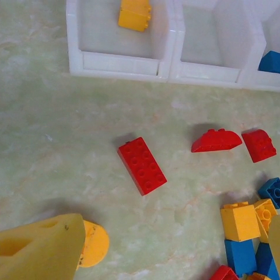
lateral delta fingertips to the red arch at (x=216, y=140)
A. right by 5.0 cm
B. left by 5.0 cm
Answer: A. right by 5.0 cm
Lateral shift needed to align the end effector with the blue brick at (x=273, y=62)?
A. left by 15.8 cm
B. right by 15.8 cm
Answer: B. right by 15.8 cm
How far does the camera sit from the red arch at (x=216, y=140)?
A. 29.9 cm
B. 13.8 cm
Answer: A. 29.9 cm
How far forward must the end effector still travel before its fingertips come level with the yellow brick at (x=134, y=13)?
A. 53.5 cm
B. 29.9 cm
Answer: B. 29.9 cm
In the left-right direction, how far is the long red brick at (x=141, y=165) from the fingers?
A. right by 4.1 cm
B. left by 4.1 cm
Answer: B. left by 4.1 cm
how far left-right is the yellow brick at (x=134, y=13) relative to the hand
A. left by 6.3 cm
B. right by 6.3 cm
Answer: A. left by 6.3 cm
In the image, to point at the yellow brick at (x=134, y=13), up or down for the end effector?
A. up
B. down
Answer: A. up
